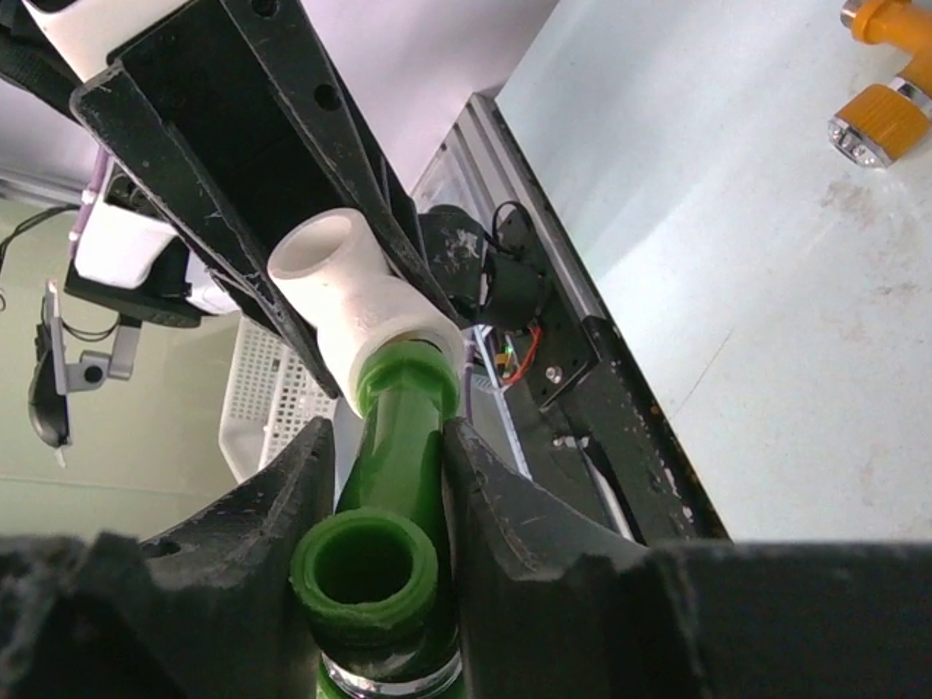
Give the along-axis distance from the fingertip plane to the white fitting at (364, 309). Report lengths in cm. No need to be exact.
4 centimetres
The distance from the gripper fingertips to the orange faucet at (884, 120) is what?
1: 32 centimetres 2: 16 centimetres 3: 8 centimetres
1
